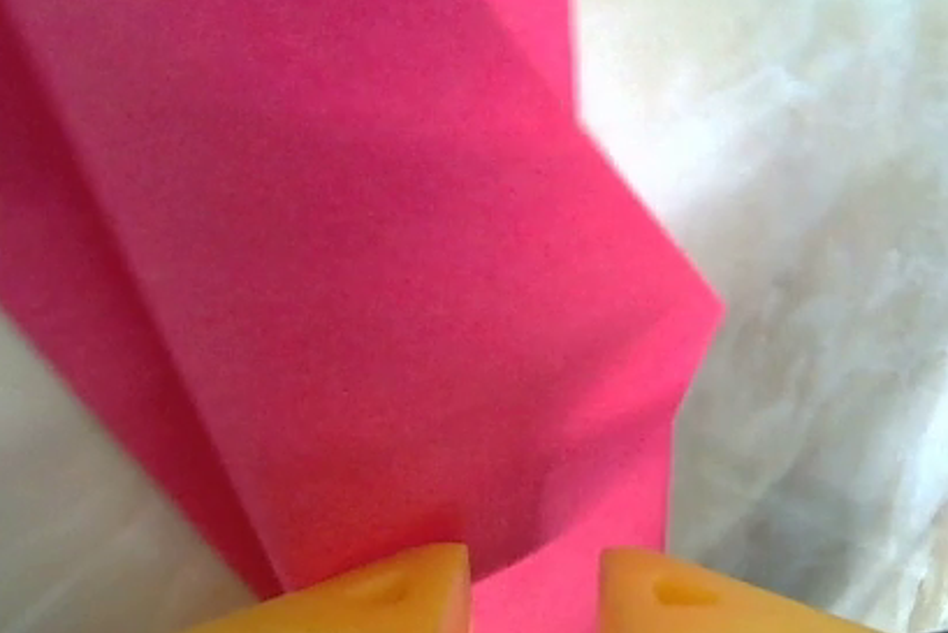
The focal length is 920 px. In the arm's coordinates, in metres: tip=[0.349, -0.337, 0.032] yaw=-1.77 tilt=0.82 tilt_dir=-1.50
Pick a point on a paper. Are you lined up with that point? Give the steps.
Paper: at (334, 156)
Where the gripper would land if it went straight down: (507, 571)
Error right in the picture ≈ -0.019 m
Error up in the picture ≈ 0.046 m
Picture right, in the arm's axes = (cos(yaw), sin(yaw)) = (cos(-1.77), sin(-1.77)) = (-0.198, -0.980)
Picture up, in the arm's axes = (-sin(yaw), cos(yaw)) = (0.980, -0.198)
Move = error right × picture right + error up × picture up = -0.019 × (-0.198, -0.980) + 0.046 × (0.980, -0.198) = (0.049, 0.010) m
New position = tip + move = (0.349, -0.337) + (0.049, 0.010) = (0.398, -0.327) m
Length of the move = √(0.049² + 0.010²) = 0.050 m
Lined up (within 0.02 m)? 0.050 ≥ 0.02, so no
